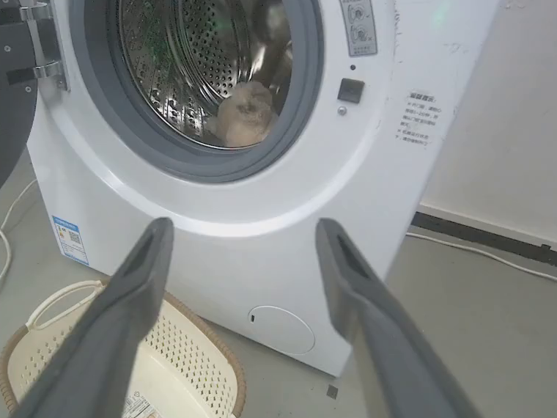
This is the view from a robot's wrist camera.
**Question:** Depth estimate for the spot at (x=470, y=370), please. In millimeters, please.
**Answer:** It's about 682 mm away.

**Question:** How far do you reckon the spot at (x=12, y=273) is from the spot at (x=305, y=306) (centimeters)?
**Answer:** About 63.0 cm.

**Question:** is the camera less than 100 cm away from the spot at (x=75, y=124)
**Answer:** Yes

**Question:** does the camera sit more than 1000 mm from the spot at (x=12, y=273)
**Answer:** No

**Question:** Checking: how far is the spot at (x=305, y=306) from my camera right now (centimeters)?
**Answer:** The camera is 53.4 cm from the spot at (x=305, y=306).

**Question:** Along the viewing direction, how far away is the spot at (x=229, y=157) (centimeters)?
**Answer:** Estimated at 50.0 cm.

